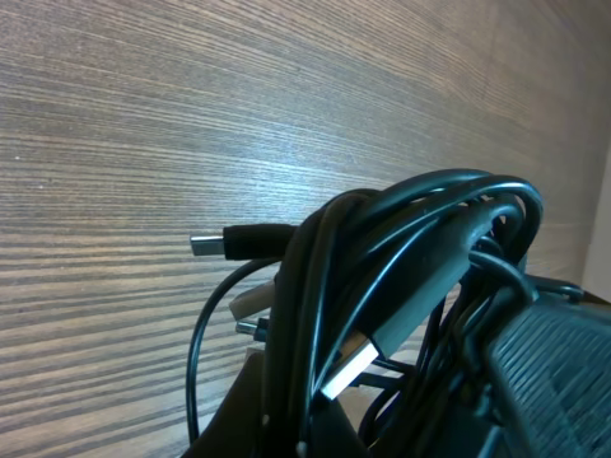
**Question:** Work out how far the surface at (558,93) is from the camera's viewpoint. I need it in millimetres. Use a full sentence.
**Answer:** The camera is separated from the surface at (558,93) by 555 mm.

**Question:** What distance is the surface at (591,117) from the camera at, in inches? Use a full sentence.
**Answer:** From the lens, the surface at (591,117) is about 25.9 in away.

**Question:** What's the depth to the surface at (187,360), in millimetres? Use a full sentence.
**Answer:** The surface at (187,360) appears at a camera distance of 238 mm.

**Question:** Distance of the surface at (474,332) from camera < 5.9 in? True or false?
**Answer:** true

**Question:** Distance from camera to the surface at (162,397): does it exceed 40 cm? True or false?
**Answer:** false

